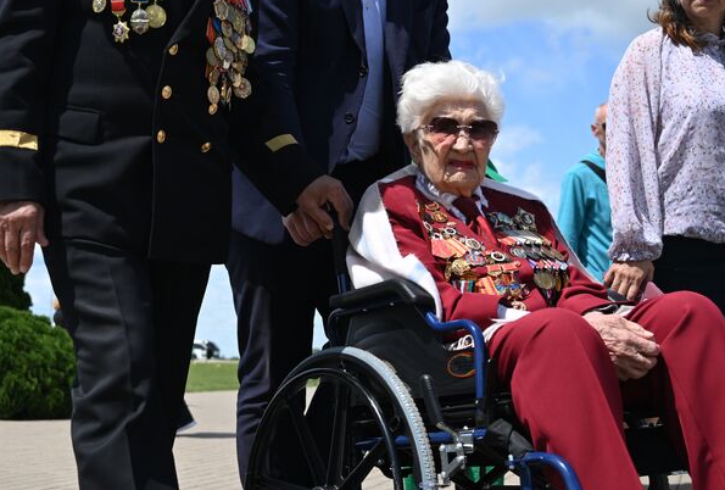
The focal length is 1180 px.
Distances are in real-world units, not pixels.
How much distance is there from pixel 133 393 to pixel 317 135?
4.20 ft

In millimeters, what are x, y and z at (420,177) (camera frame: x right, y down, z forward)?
(158, -189, 3314)

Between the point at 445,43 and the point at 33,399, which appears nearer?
the point at 445,43

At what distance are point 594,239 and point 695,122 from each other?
223 cm

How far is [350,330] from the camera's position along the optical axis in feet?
10.3

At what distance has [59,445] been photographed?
1022 cm

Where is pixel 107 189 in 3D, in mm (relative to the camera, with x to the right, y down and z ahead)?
(-616, -134, 2812)

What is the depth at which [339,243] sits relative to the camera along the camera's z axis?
3.31 m

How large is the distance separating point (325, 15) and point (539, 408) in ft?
5.49

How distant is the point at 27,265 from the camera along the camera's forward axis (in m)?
2.83

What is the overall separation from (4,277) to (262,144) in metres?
13.5

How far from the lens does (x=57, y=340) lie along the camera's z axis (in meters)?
14.0

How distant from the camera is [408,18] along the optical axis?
387 cm

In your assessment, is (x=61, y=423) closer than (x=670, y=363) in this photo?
No

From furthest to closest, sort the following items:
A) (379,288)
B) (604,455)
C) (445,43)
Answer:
1. (445,43)
2. (379,288)
3. (604,455)

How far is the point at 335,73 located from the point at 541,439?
160 cm

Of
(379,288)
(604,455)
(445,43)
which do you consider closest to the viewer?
(604,455)

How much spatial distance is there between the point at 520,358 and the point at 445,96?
2.92 ft

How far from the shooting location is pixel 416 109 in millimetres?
3330

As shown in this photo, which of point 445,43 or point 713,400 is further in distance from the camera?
point 445,43

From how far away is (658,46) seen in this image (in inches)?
153

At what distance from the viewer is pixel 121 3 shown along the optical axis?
2.91 meters

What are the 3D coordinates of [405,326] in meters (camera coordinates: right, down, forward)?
(0.10, 0.20, 2.94)
